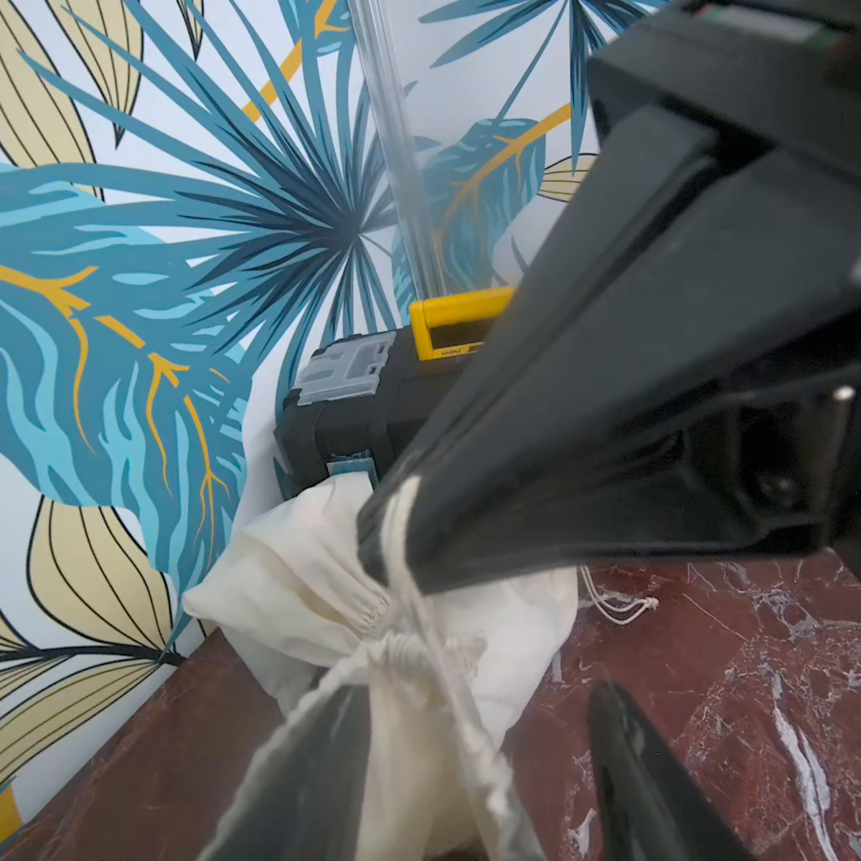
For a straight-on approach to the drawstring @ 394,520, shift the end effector 0.5 inches to the left and 1.6 inches up.
